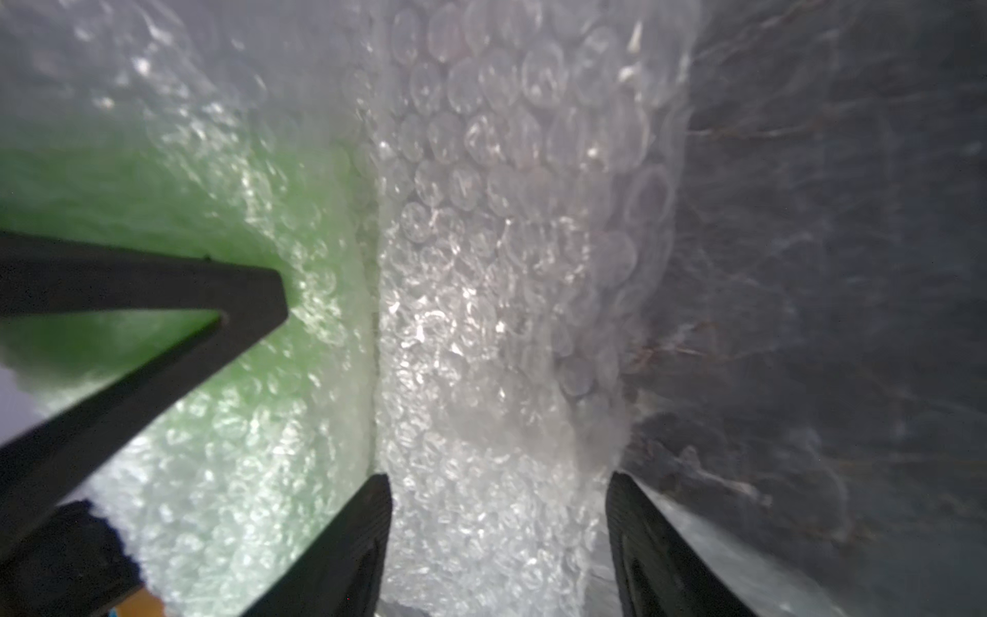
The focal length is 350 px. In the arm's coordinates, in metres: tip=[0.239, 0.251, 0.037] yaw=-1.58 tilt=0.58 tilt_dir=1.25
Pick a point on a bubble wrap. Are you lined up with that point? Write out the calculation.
Bubble wrap: pixel (474, 405)
Going straight down, the gripper lands at: (541, 438)
Offset right in the picture ≈ -0.026 m
Offset up in the picture ≈ 0.004 m
Picture right, in the arm's axes = (cos(yaw), sin(yaw)) = (cos(-1.58), sin(-1.58)) = (-0.009, -1.000)
Picture up, in the arm's axes = (-sin(yaw), cos(yaw)) = (1.000, -0.009)
Move = offset right * picture right + offset up * picture up = -0.026 * (-0.009, -1.000) + 0.004 * (1.000, -0.009) = (0.004, 0.026) m
Target = tip + move = (0.239, 0.251) + (0.004, 0.026) = (0.243, 0.277) m
Length of the move = sqrt(0.004^2 + 0.026^2) = 0.026 m
Lined up (within 0.02 m)? 0.026 >= 0.02, so no
